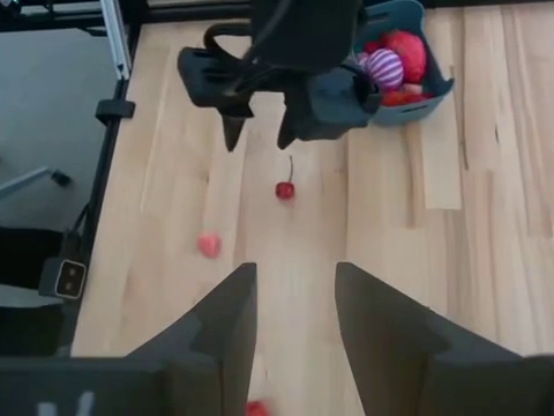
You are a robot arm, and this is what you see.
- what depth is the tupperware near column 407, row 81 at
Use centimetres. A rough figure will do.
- About 49 cm.
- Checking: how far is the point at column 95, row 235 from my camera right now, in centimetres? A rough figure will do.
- The point at column 95, row 235 sits about 50 cm away.
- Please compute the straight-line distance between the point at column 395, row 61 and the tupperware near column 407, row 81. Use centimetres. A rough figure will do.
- About 3 cm apart.
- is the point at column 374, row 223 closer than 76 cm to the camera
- Yes
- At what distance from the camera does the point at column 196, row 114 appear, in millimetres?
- Around 542 mm.
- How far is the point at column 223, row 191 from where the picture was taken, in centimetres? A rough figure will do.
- Maybe 50 cm.
